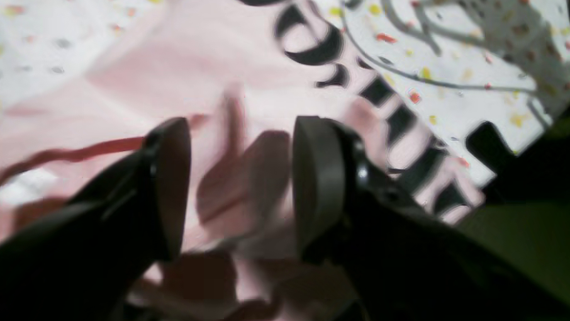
Q: Between the spot at pixel (11, 94) and the spot at pixel (486, 55), how far is it in m? Number only.
A: 0.347
Q: Between the spot at pixel (345, 179) and the spot at pixel (95, 160), how far is it in m? Number only.
A: 0.170
Q: Between the spot at pixel (22, 61) and the spot at pixel (98, 78), how far is it in m? Number only.
A: 0.047
Q: How far is the spot at pixel (22, 61) from me, looking through this camera in m? Number only.
A: 0.198
Q: What's the camera depth reading for the spot at pixel (469, 3) in m? Number only.
A: 0.302
Q: the camera and the spot at pixel (95, 160) more than 0.44 metres apart?
A: No.
Q: Please report the distance between the lens and the spot at pixel (345, 179). Report lengths in m. Number only.
A: 0.084
Q: The spot at pixel (11, 94) is how far from the camera in m? Number only.
A: 0.193
